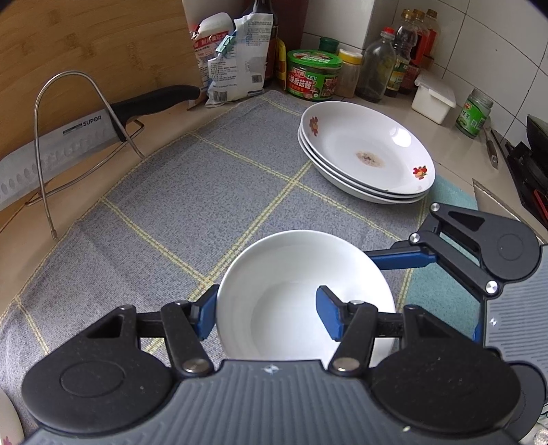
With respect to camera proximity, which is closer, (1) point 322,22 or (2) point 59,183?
(2) point 59,183

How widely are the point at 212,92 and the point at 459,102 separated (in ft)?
2.835

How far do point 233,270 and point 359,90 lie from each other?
49.6cm

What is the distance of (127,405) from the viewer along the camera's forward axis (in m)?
0.041

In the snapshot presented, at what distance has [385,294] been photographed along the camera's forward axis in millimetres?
140

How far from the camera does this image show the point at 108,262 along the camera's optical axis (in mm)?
197

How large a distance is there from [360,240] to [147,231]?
21.0 centimetres

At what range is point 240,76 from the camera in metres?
0.354

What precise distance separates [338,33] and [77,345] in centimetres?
61.1

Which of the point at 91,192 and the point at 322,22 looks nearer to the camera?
the point at 91,192

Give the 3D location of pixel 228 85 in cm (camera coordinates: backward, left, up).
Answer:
(-35.6, 6.7, 23.1)

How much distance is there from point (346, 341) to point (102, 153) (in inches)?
13.47

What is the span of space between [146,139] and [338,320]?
1.088 feet

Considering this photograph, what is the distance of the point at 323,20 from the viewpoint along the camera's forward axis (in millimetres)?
400

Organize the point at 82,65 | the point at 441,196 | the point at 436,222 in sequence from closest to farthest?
the point at 436,222 < the point at 82,65 < the point at 441,196

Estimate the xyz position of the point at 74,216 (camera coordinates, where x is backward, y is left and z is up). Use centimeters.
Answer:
(-22.3, 21.9, 1.6)

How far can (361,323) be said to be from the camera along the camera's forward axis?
85 millimetres

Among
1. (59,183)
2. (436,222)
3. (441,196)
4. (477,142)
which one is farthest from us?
(477,142)

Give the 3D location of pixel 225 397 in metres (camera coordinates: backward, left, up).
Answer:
(-0.049, 0.010, -0.039)

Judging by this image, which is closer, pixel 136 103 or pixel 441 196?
pixel 136 103

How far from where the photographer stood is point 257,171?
28.8 cm

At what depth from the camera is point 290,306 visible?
0.509 ft

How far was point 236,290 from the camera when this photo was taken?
14.3 cm
